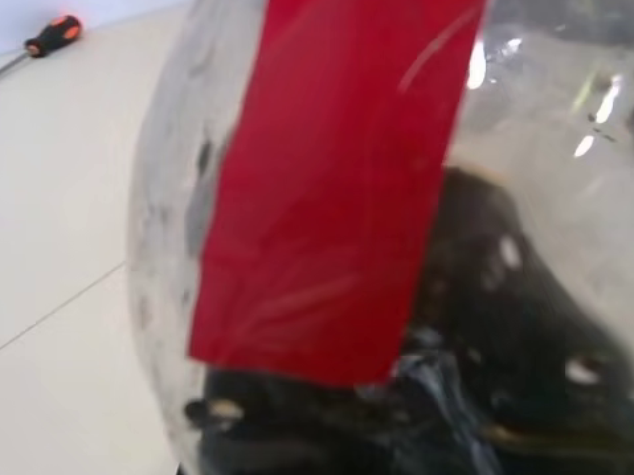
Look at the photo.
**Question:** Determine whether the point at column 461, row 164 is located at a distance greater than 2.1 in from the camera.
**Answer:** yes

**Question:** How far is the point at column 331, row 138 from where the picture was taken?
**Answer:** around 4.8 in

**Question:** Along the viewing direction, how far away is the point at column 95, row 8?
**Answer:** around 24.4 in

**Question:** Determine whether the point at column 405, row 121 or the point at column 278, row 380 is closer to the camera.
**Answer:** the point at column 278, row 380

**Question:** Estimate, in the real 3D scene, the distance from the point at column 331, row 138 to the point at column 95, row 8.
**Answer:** around 24.3 in

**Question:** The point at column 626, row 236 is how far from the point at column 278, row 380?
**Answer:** around 3.9 in

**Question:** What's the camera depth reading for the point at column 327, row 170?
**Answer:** around 4.6 in

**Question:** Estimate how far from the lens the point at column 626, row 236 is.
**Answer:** around 4.9 in

